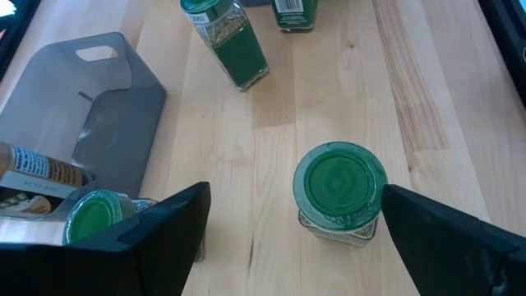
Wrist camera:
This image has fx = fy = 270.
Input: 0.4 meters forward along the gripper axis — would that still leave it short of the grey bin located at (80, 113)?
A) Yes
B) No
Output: B
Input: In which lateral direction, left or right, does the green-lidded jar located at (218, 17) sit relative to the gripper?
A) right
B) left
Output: B
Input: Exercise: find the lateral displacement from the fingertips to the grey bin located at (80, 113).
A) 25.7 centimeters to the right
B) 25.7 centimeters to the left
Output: B
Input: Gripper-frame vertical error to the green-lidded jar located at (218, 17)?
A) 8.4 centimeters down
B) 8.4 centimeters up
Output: B
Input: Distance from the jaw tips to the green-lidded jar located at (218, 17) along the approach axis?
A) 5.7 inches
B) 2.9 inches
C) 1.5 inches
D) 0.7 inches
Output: A
